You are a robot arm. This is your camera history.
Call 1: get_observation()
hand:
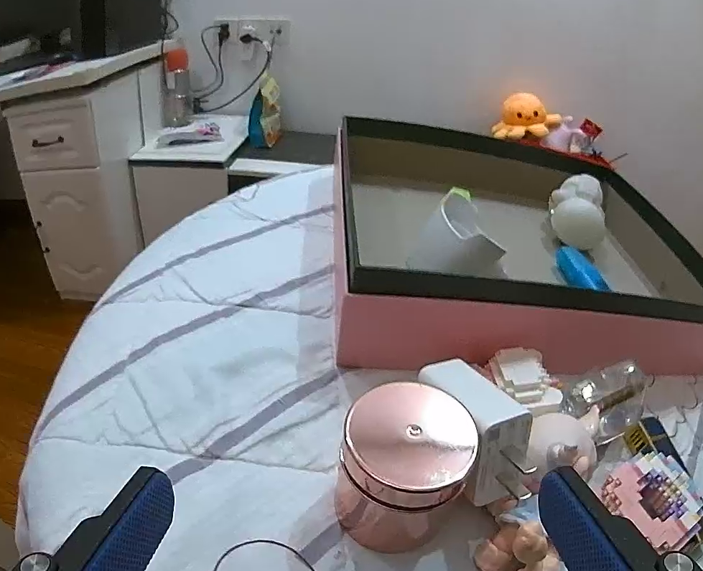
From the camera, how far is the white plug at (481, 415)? 5.6 inches
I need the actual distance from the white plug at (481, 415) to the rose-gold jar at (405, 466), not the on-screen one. 1.4 inches
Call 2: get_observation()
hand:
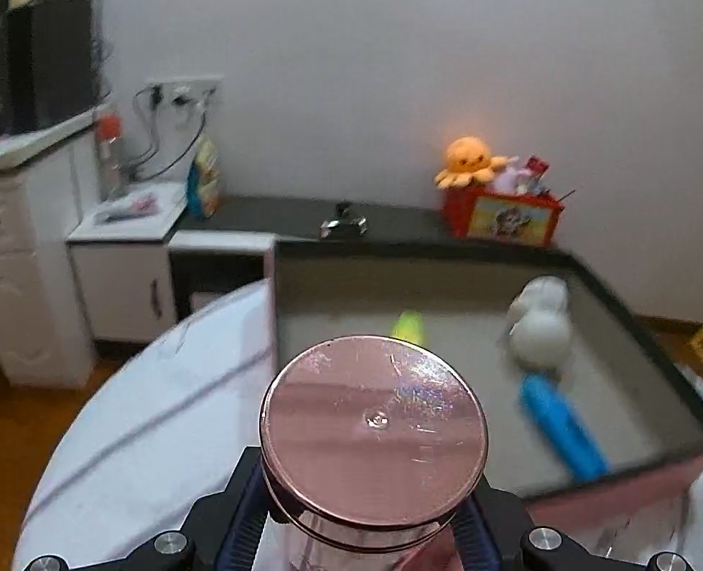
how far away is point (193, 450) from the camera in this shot 9.0 inches
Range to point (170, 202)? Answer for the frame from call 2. 47.2 inches
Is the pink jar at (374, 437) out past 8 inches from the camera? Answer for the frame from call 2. nope
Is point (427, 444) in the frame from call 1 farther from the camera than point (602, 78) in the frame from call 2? nope
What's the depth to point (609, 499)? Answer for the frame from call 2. 7.4 inches
